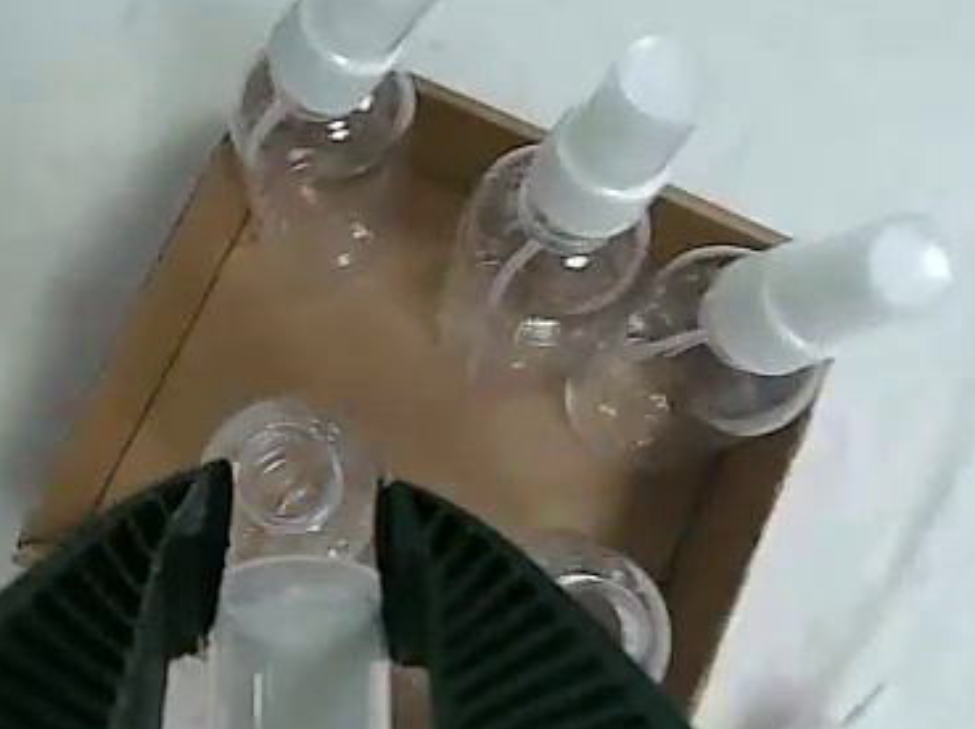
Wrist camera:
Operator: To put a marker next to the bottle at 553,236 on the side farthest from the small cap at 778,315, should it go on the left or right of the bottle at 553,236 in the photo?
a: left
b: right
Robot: a
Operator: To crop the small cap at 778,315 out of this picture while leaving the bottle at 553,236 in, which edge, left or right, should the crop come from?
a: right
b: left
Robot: a
